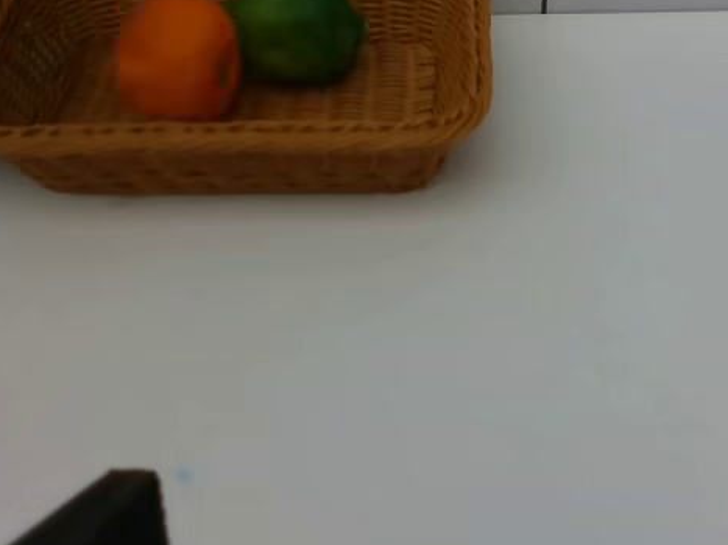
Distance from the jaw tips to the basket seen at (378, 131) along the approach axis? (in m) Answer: It's 0.395 m.
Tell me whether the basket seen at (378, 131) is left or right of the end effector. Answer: Left.
